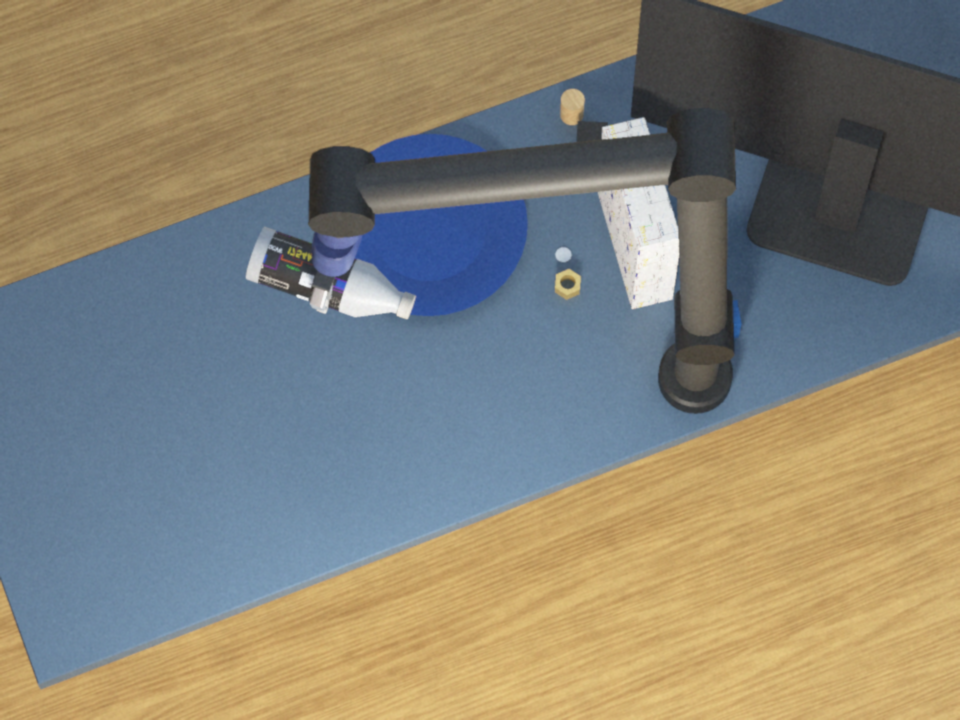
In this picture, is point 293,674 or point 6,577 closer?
point 6,577

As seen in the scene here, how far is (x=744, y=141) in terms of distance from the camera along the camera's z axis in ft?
12.947

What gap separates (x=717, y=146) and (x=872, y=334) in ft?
2.595

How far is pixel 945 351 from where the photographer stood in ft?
15.984

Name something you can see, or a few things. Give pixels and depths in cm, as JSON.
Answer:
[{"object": "nut", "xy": [571, 277], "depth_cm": 401.1}, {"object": "bottle", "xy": [299, 273], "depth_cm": 361.4}]

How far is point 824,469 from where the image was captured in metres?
4.805

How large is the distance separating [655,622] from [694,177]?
1580 mm

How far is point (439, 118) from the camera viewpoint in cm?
501.7

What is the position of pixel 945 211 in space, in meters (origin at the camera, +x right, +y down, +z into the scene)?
(0.598, -0.191, 3.941)

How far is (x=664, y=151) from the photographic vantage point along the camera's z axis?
10.770ft

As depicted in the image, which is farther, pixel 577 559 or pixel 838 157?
pixel 577 559

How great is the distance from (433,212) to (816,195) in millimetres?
506

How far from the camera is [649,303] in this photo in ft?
13.133

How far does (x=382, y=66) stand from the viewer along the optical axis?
5.050 meters

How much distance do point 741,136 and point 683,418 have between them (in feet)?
1.213

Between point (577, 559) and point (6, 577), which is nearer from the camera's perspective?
point (6, 577)

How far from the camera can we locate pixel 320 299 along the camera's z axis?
3531mm

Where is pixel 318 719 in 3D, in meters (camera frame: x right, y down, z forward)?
(-0.246, 0.547, 4.673)
